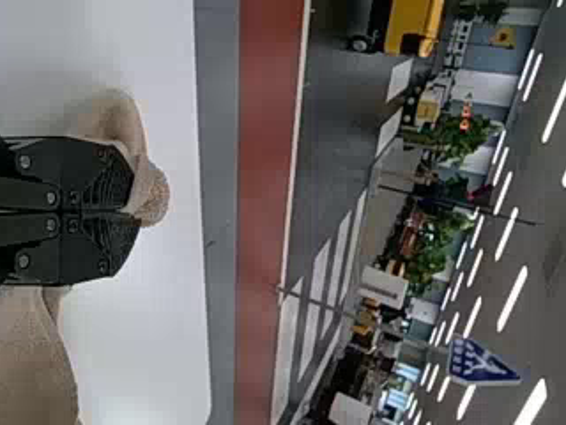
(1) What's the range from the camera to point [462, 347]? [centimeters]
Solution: 306.4 cm.
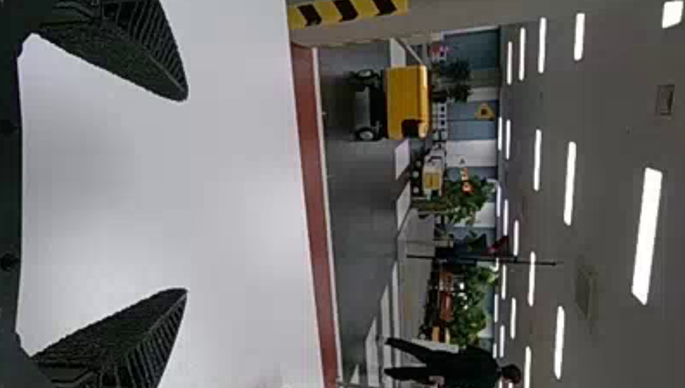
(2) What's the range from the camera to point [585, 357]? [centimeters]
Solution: 507.4 cm.
